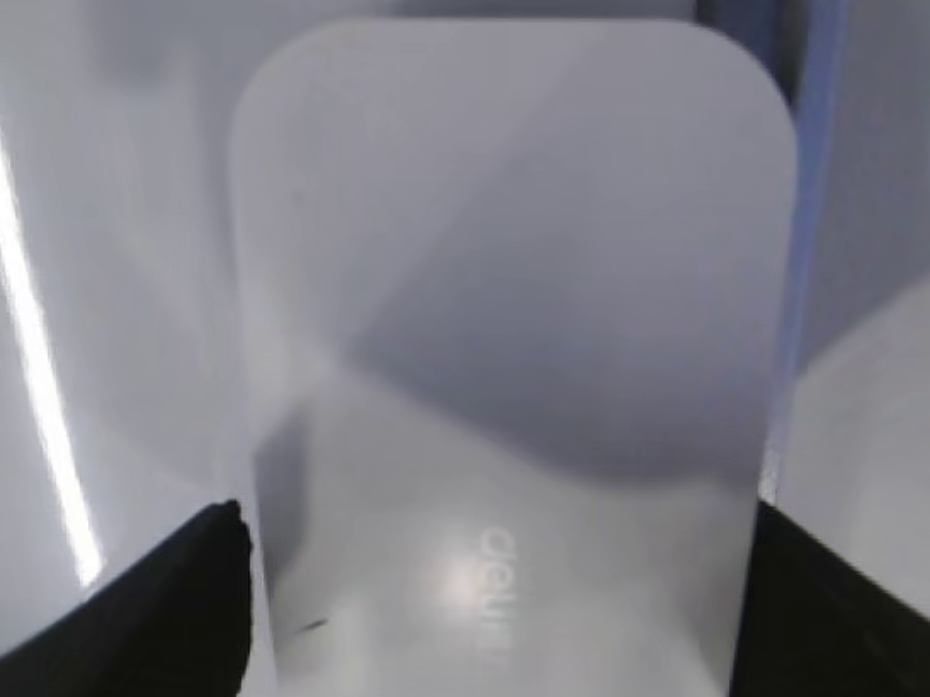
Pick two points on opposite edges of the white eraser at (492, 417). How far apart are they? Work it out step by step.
Real size ≈ 6.0 cm
Endpoints: (252, 417), (767, 417)
Apparent size = 767 - 252 = 515 px
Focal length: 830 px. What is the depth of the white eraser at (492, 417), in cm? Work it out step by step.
Depth = focal length · real size / apparent size = 830 · 6.0 / 515 = 9.7 cm
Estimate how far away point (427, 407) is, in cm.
9.7
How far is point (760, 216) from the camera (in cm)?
8.6
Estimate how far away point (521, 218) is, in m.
0.088
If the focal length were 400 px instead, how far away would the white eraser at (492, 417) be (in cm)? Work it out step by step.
Depth = focal length · real size / apparent size = 400 · 6.0 / 515 = 4.7 cm
